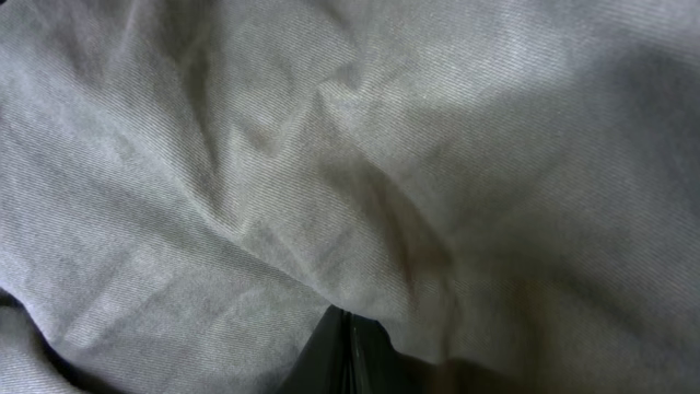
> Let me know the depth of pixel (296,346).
101 millimeters
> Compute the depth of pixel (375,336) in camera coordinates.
73 millimeters
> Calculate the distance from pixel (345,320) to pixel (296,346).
27 millimeters
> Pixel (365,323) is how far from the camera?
79 millimeters
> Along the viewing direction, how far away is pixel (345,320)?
82 millimeters
